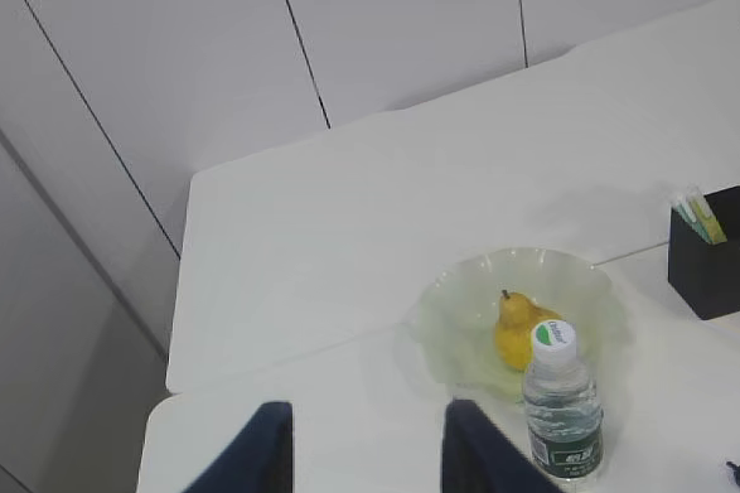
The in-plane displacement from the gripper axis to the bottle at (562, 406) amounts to 15cm to the right and 19cm down.
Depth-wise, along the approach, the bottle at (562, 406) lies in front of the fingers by 31cm.
